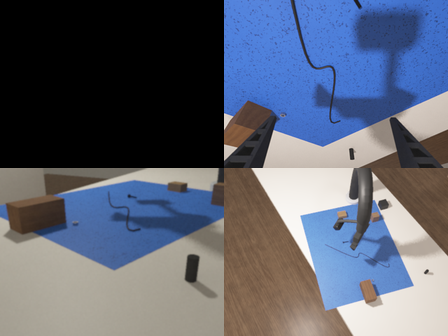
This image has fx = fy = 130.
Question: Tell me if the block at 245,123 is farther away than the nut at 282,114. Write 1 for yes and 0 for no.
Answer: 0

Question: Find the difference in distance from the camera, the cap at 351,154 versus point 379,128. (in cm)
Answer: 6.8

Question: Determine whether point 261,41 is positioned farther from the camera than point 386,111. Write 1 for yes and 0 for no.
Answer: 0

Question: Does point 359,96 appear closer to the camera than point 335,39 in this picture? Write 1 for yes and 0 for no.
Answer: 0

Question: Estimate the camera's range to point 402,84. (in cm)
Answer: 22.7

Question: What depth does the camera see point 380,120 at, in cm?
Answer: 30.9

